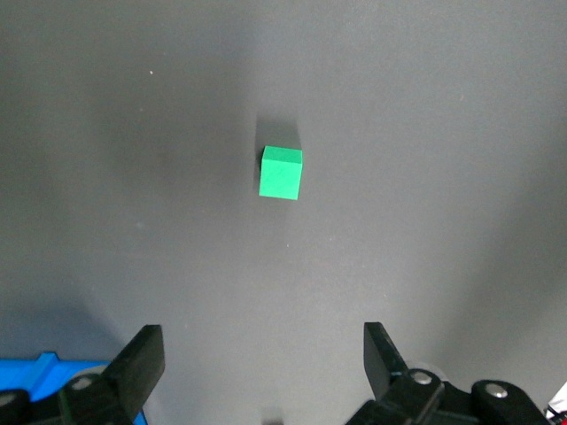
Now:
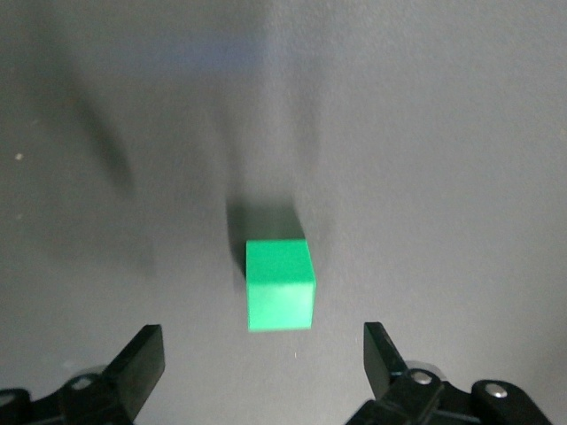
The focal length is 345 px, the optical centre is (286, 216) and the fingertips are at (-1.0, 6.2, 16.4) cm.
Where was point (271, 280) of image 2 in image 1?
[276, 159]
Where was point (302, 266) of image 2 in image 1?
[296, 157]
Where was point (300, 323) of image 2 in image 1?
[290, 195]
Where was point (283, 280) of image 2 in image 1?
[284, 160]
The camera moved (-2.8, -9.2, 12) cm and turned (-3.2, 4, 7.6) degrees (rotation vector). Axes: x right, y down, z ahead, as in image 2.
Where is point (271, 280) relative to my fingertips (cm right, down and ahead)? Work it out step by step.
Match in image 1: (276, 159)
Lens distortion: small
Without the rotation = (276, 159) rotated by (3.2, -4, -7.6) degrees = (243, 142)
Shift in y = 142 - 280 = -138 px
Pixels from centre = 142 - 216 = -74 px
Depth = (focal length × move down - pixels from centre × move ahead) / shift = (345 × (-9.2) - (-74) × 12) / (-138) = (-3174 - (-888)) / (-138) = -2286 / (-138) = 16.6 cm
Right of the camera = (x - centre x) × depth / focal length = (271 - 286) × 16.6 / 345 = -0.7 cm
Down from the camera = (y - centre y) × depth / focal length = (280 - 216) × 16.6 / 345 = 3.1 cm
From the fingertips = (right, down, depth) - fingertips = (-0.7, 3.1, 16.6) - (-1.0, 6.2, 16.4) = (0.3, -3.1, 0.2) cm
Would closing now pinch that exact spot? no
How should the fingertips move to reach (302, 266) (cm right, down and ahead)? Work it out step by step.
Match in image 1: (296, 157)
Lens distortion: small
Without the rotation = (296, 157) rotated by (3.2, -4, -7.6) degrees = (263, 138)
Shift in y = 138 - 266 = -128 px
Pixels from centre = 138 - 216 = -78 px
Depth = (focal length × move down - pixels from centre × move ahead) / shift = (345 × (-9.2) - (-78) × 12) / (-128) = (-3174 - (-936)) / (-128) = -2238 / (-128) = 17.5 cm
Right of the camera = (x - centre x) × depth / focal length = (302 - 286) × 17.5 / 345 = 0.8 cm
Down from the camera = (y - centre y) × depth / focal length = (266 - 216) × 17.5 / 345 = 2.5 cm
From the fingertips = (right, down, depth) - fingertips = (0.8, 2.5, 17.5) - (-1.0, 6.2, 16.4) = (1.8, -3.7, 1.1) cm
Would closing now pinch that exact spot? no
